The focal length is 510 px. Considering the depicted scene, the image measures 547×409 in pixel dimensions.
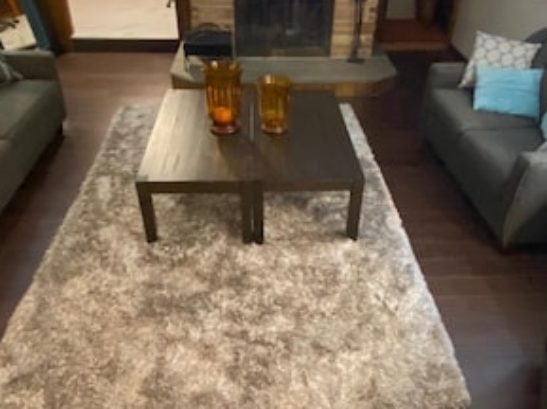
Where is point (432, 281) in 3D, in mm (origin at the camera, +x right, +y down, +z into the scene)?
(762, 363, 2468)

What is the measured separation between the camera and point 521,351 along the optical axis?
2.15 meters

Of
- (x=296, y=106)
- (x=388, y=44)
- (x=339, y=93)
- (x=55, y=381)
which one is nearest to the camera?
(x=55, y=381)

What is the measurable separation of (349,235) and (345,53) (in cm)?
247

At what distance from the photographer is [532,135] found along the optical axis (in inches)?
112

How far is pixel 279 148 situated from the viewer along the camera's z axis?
261 centimetres

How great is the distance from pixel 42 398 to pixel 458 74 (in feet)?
9.62

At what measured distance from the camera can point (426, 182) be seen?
3163mm

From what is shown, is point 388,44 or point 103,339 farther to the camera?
point 388,44

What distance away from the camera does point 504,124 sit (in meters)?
2.94

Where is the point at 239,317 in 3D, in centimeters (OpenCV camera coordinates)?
(-15, 48, 223)

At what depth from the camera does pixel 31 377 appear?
1985mm

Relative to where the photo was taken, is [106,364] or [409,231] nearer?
[106,364]

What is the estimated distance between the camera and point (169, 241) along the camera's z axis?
2643 mm

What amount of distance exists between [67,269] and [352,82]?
276 cm

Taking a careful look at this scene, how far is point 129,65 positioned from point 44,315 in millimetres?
3099

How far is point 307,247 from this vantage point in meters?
2.61

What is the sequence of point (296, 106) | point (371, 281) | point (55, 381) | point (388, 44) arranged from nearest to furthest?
point (55, 381) → point (371, 281) → point (296, 106) → point (388, 44)

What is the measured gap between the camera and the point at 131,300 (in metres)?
2.31

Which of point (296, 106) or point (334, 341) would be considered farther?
point (296, 106)

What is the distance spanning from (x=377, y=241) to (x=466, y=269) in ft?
1.48

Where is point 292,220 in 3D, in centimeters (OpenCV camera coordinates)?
(10, 8, 280)

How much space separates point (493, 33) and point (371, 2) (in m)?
1.09
